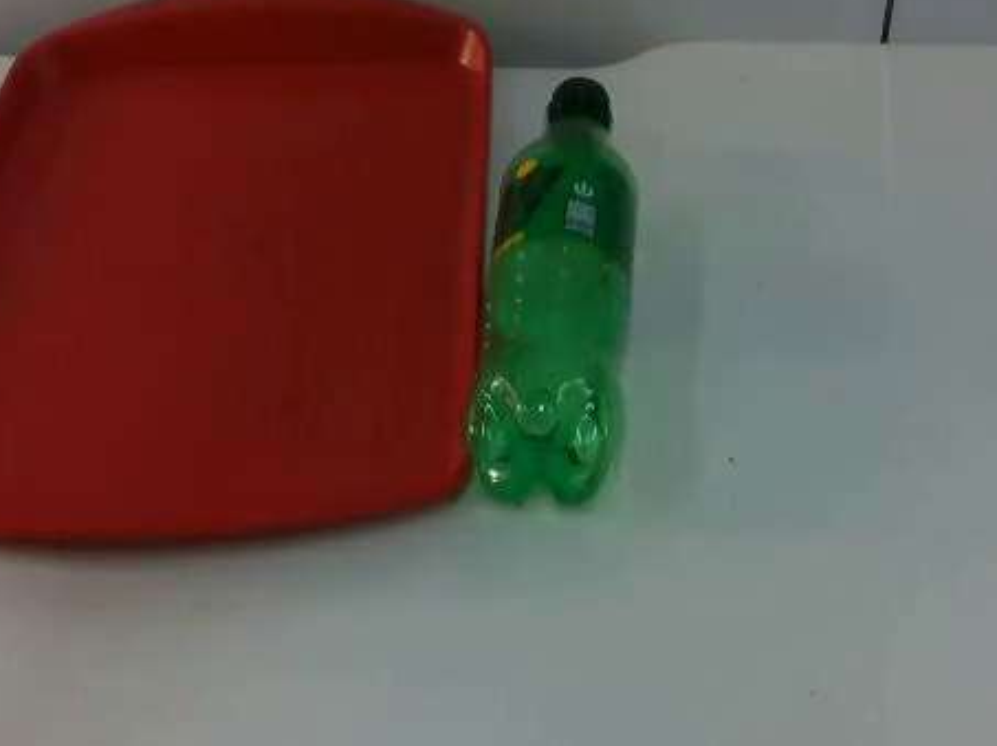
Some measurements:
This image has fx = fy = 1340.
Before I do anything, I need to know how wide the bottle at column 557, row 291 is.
Best guess: 5.8 centimeters.
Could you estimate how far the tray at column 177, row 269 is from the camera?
62.0 centimeters.
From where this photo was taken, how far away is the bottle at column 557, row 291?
Maybe 51.3 centimeters.
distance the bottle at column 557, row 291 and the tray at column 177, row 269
About 20.5 centimeters apart.
